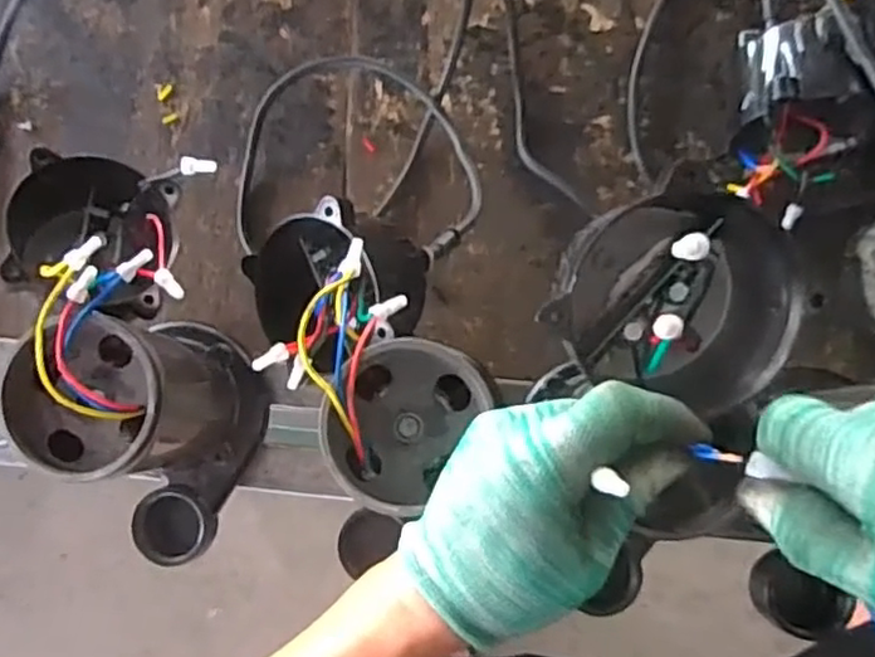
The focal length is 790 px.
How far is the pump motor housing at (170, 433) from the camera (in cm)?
51.0
